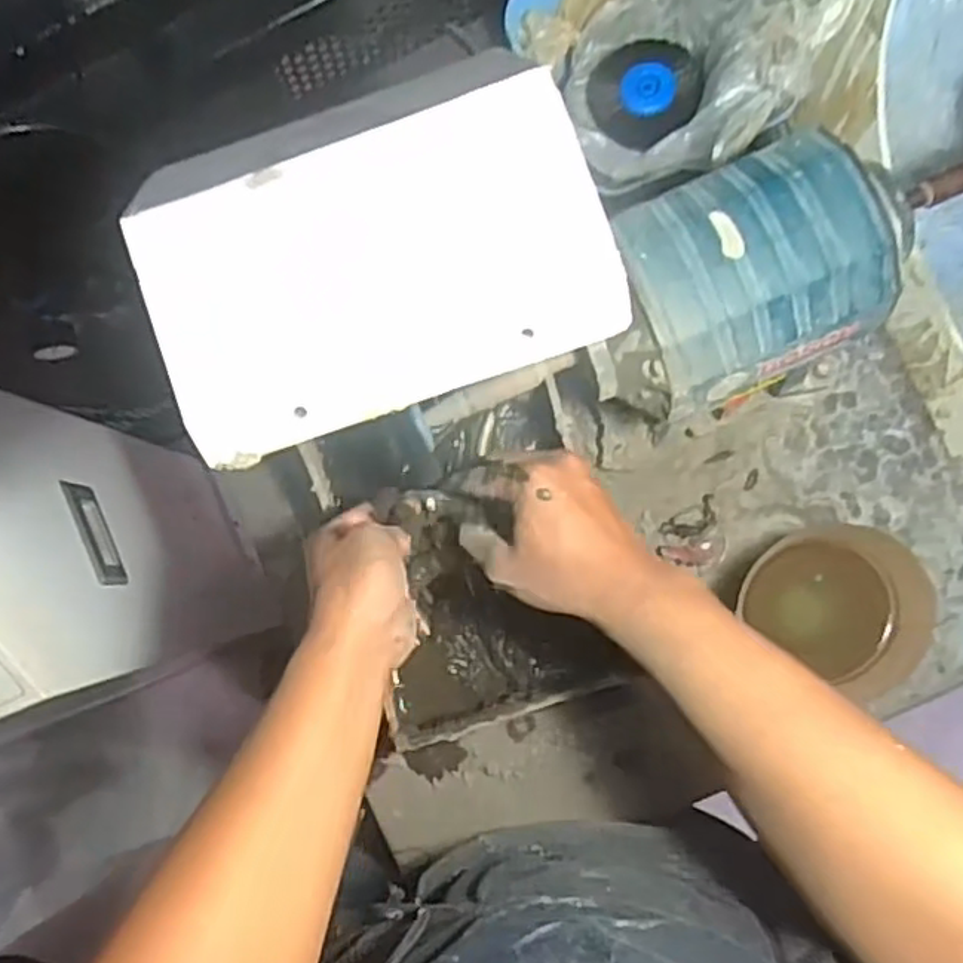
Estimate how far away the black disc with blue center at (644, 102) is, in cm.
64.2
